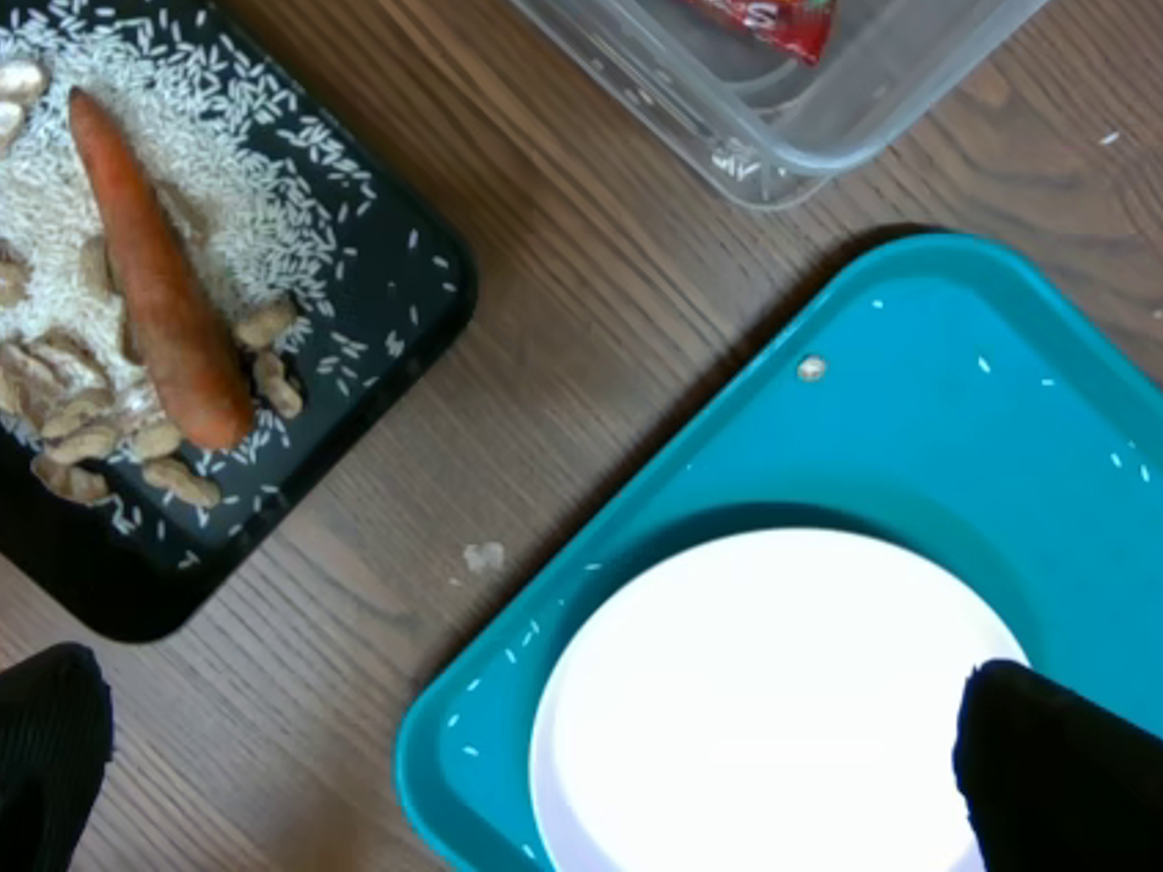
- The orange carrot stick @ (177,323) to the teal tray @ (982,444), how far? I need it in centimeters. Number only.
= 28.4
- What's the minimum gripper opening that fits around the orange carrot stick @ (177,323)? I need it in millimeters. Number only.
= 23
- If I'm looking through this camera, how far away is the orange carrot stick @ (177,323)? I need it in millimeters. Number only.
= 300
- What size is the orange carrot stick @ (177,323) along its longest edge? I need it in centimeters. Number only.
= 13.2
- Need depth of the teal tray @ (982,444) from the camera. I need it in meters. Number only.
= 0.318
